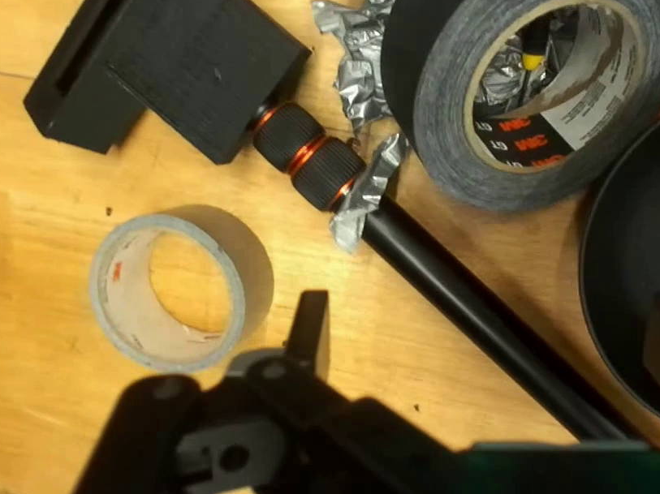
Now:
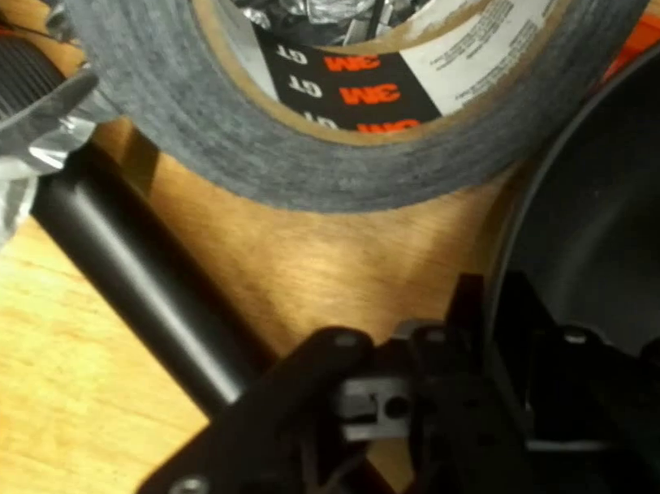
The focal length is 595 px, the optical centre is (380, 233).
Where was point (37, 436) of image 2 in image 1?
[342, 359]
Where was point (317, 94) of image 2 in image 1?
[505, 148]
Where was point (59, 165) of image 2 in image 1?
[377, 203]
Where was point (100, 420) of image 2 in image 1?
[378, 345]
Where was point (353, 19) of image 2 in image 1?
[510, 98]
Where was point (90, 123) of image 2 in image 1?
[384, 179]
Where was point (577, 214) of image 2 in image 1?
[656, 188]
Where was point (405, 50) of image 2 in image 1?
[543, 112]
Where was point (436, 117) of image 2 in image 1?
[571, 151]
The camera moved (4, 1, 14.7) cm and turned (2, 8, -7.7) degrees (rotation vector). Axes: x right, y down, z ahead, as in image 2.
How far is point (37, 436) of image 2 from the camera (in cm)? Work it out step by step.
Same point in image 1: (342, 359)
Lens distortion: small
Corrected for the turn = (342, 359) rotated by (-2, -8, 7.7) degrees = (238, 372)
Parallax in x = 238 − 37 = 201 px
Pixels from centre = 238 − 380 = -142 px
Depth = (focal length × move right − pixels from centre × move ahead) / parallax = (595 × 4 − (-142) × 14.7) / 201 = (2380 − (-2087.4)) / 201 = 4467.4 / 201 = 22.2 cm
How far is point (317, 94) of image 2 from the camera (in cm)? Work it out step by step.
Same point in image 1: (505, 148)
Lens distortion: small
Corrected for the turn = (505, 148) rotated by (-2, -8, 7.7) degrees = (429, 182)
Parallax in x = 429 − 317 = 112 px
Pixels from centre = 429 − 380 = 49 px
Depth = (focal length × move right − pixels from centre × move ahead) / parallax = (595 × 4 − 49 × 14.7) / 112 = (2380 − 720.3) / 112 = 1659.7 / 112 = 14.8 cm
